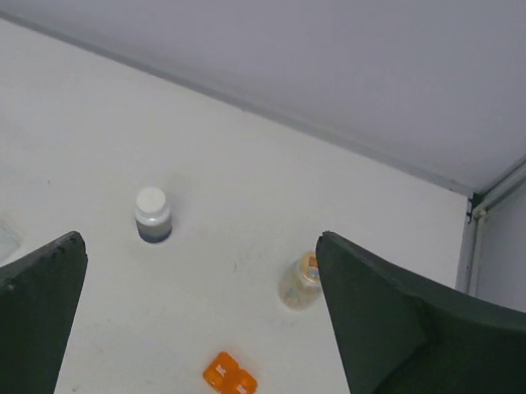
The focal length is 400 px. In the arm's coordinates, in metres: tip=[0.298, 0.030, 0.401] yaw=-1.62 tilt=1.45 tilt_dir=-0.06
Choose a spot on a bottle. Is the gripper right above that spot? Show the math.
Bottle: at (300, 285)
Spot straight below the gripper: (192, 378)
Gap right in the picture ≈ 0.129 m
Gap up in the picture ≈ 0.096 m
Picture right, in the arm's axes = (cos(yaw), sin(yaw)) = (cos(-1.62), sin(-1.62)) = (-0.049, -0.999)
Picture up, in the arm's axes = (-sin(yaw), cos(yaw)) = (0.999, -0.049)
Move = gap right · picture right + gap up · picture up = 0.129 · (-0.049, -0.999) + 0.096 · (0.999, -0.049) = (0.090, -0.134) m
Goal = tip + move = (0.298, 0.030) + (0.090, -0.134) = (0.388, -0.104) m
Length of the move = √(0.090² + (-0.134)²) = 0.161 m
Lined up (within 0.02 m)? 0.161 ≥ 0.02, so no
